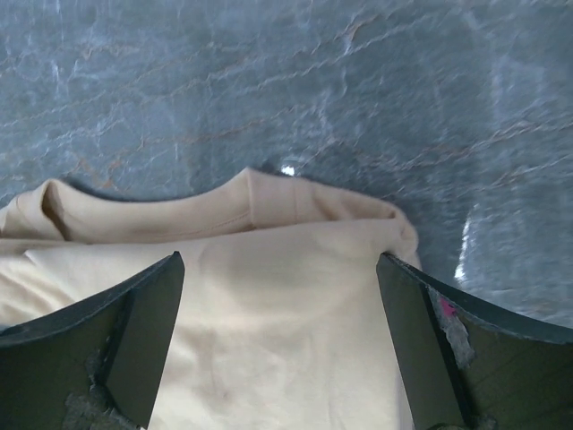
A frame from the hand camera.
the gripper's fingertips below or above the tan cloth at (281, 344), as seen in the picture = above
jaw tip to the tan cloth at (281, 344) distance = 5.5 cm
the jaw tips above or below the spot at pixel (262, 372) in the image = above
